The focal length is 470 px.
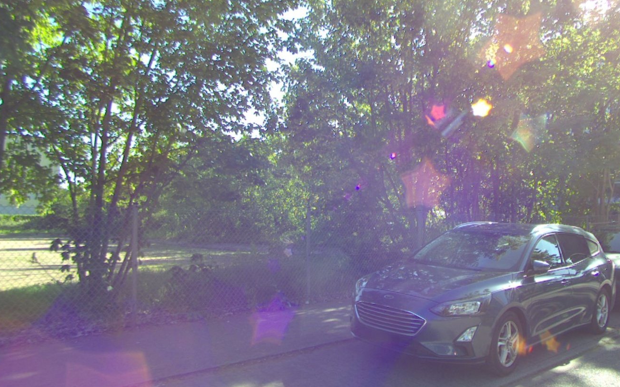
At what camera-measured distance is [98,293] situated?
263 inches

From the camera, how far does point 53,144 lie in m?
7.36

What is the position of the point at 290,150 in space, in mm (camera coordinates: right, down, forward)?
(-442, -915, 10647)

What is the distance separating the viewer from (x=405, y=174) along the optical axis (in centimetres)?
1054

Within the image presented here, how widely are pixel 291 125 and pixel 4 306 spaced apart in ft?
18.7

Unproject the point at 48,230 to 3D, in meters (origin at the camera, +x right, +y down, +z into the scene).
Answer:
(-36.22, 4.97, 65.59)

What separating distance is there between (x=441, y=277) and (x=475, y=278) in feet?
1.07

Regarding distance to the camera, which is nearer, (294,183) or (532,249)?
(532,249)

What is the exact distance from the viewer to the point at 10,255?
21.5 metres

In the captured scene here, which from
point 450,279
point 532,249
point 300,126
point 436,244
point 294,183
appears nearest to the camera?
point 450,279

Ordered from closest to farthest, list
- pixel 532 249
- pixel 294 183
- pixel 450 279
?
pixel 450 279 → pixel 532 249 → pixel 294 183

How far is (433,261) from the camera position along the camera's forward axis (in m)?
5.72

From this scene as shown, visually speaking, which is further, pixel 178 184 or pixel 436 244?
pixel 178 184

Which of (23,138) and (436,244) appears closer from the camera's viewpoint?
(436,244)

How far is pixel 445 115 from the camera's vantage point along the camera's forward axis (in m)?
9.82

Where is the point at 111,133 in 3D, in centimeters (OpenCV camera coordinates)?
(-338, -98, 813)

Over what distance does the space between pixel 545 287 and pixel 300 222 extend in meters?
24.4

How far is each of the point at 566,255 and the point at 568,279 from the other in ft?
1.37

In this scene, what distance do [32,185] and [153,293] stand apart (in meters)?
3.53

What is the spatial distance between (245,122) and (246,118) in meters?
0.14

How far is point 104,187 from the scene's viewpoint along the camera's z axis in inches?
314

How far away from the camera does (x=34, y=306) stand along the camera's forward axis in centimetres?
619

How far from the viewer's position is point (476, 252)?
5489 mm
